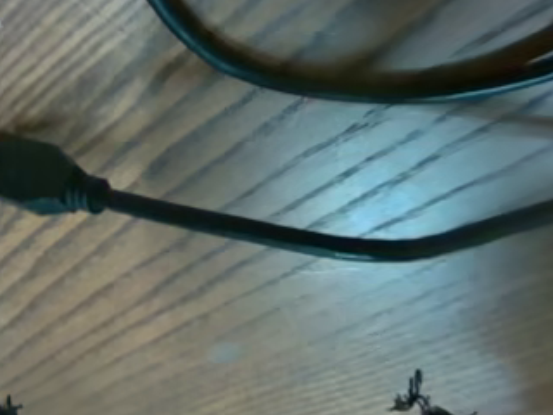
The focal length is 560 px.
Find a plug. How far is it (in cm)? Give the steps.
Position in the image: (19, 168)
Edges: (19, 207), (44, 142)
Apparent span = sqrt((44 - 19)^2 + (207 - 142)^2) = 70 px
Real span: about 1.6 cm
Distance from the camera = focal length * real span / apparent span = 560 * 1.6 / 70 = 12.8 cm
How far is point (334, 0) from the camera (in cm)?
11.2
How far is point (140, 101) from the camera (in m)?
0.133
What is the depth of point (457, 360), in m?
0.170
